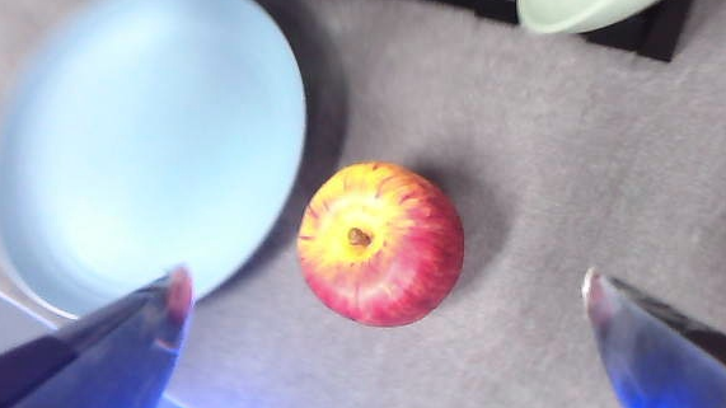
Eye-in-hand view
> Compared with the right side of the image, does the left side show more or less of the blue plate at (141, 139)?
more
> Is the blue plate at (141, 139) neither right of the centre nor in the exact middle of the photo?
yes
